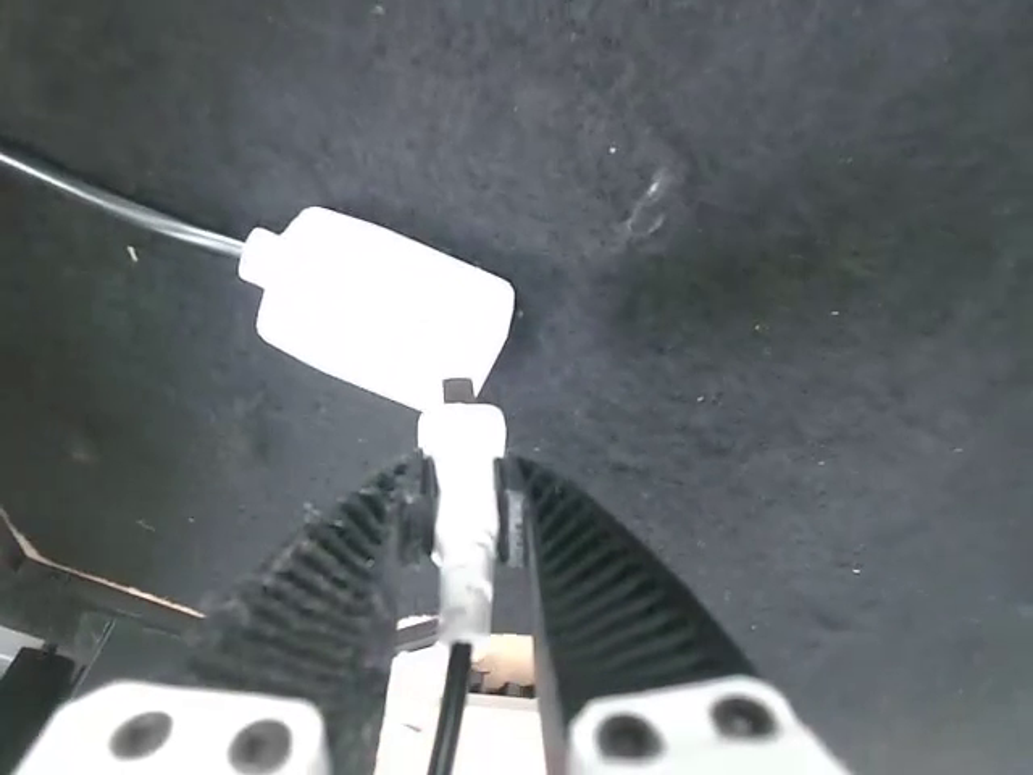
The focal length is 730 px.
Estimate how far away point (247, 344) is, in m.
0.175
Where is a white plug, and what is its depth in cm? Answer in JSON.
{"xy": [396, 318], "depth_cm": 14.5}
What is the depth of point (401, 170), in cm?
14.7
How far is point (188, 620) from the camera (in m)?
0.245
